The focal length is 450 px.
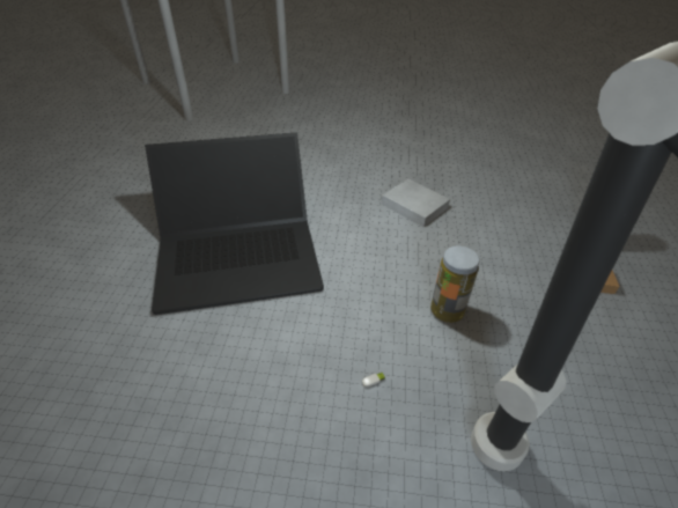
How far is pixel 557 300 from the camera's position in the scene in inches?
18.12

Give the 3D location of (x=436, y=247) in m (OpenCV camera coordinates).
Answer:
(0.228, -0.017, 1.041)

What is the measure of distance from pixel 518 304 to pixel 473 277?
18.7 cm

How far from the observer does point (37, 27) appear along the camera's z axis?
2184mm

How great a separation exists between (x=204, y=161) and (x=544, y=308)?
805 millimetres

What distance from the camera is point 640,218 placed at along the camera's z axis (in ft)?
3.728

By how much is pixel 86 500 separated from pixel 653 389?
3.015 feet

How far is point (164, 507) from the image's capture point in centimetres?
62.6

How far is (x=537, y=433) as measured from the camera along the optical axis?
71.2cm

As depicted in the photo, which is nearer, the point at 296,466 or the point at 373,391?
the point at 296,466

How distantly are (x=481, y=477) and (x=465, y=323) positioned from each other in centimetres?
29.2

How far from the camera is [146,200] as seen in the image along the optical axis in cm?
115.6

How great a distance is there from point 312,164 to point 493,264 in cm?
58.8

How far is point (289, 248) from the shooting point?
1.011 meters

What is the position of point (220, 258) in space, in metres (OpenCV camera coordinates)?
(-0.259, 0.010, 0.983)

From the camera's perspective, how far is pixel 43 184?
1.202 meters

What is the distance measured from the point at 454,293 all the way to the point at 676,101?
54.2 centimetres

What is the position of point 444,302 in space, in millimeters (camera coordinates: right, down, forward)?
(199, 91, 838)

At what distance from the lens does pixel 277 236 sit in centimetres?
104.0
